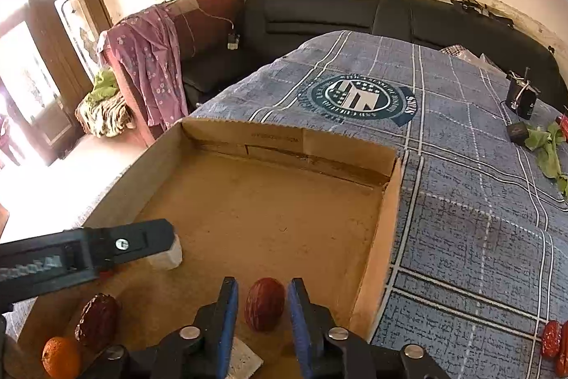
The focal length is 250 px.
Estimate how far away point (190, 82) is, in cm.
111.0
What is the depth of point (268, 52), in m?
1.22
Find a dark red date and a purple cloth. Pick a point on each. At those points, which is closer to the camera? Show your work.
Dark red date: pixel (264, 309), depth ≈ 13.1 cm
Purple cloth: pixel (149, 63), depth ≈ 102.2 cm
Compare the depths: 13.1 < 102.2
Closer: dark red date
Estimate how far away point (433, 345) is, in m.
0.11
